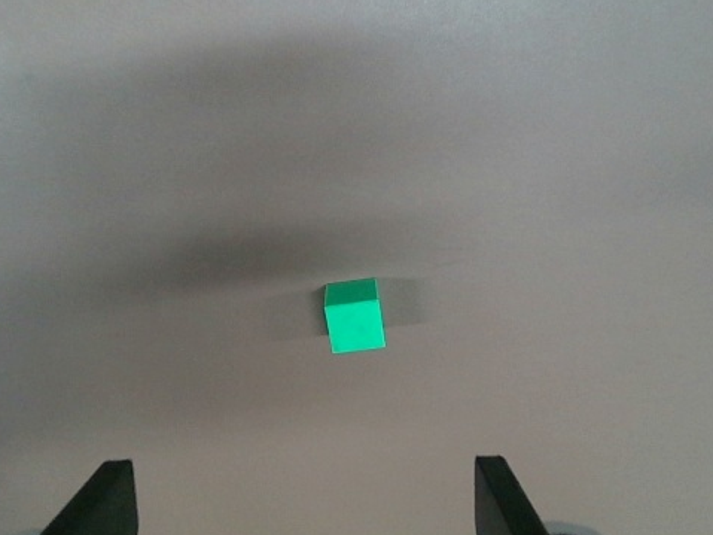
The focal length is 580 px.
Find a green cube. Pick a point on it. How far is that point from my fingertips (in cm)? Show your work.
Where the fingertips would meet: pixel (306, 468), depth ≈ 16.4 cm
Green cube: pixel (352, 301), depth ≈ 37.1 cm
Forward = object depth - fingertip depth = 37.1 - 16.4 = 20.7 cm
Right of the fingertips ≈ 1.6 cm
Down from the fingertips ≈ -3.2 cm
Straight-line distance = sqrt(forward^2 + right^2 + down^2) = sqrt(20.7^2 + 1.6^2 + (-3.2)^2) = 21.0 cm
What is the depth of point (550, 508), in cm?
47.4
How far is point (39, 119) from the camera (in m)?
0.356
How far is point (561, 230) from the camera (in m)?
0.380
